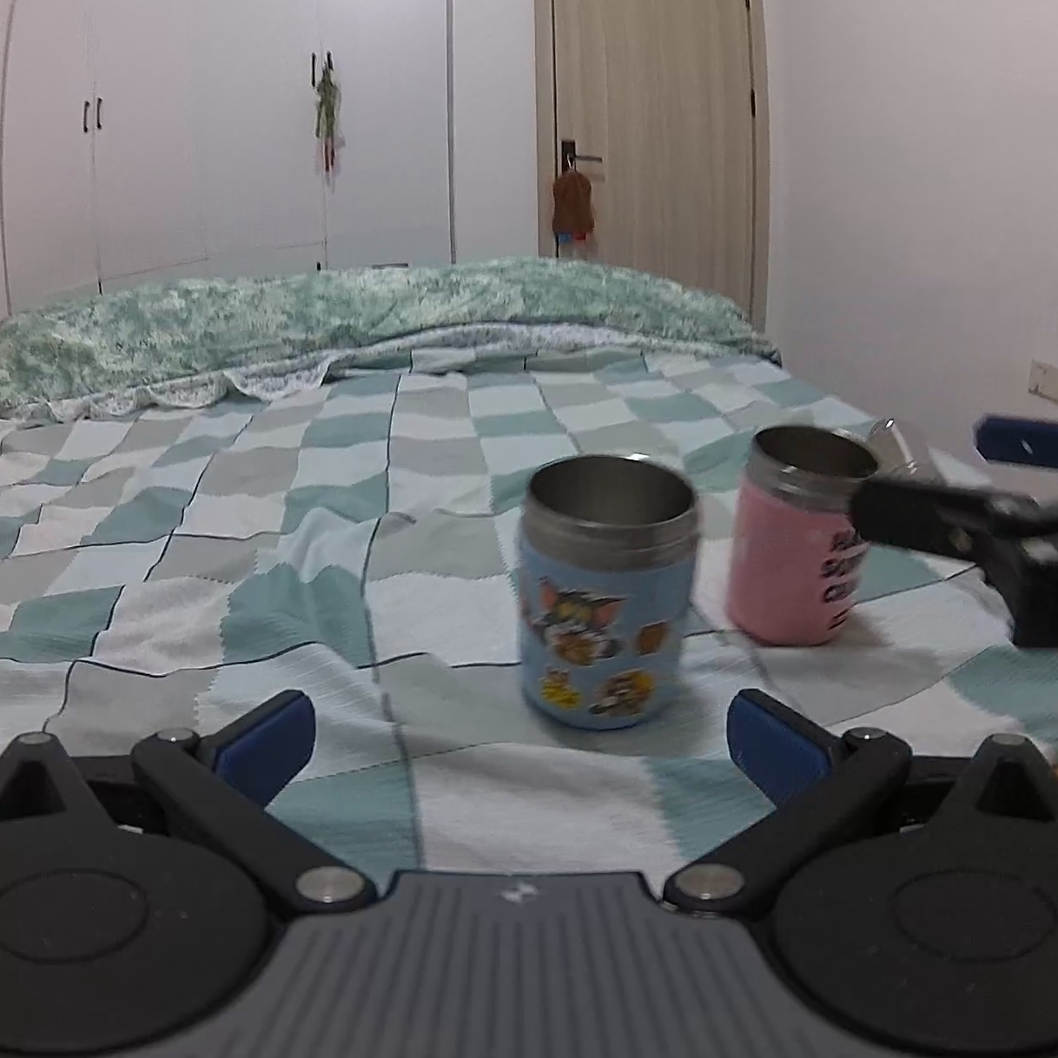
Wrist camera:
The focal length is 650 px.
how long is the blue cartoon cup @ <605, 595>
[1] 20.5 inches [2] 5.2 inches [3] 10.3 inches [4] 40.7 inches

2

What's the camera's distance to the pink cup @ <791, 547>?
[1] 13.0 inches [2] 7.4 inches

1

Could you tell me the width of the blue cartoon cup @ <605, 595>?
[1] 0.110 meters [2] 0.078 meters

2

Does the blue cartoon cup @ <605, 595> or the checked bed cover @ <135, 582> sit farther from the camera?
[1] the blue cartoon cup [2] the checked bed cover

2

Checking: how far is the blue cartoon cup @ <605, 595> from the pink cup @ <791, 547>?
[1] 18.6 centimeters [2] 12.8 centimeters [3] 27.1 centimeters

2

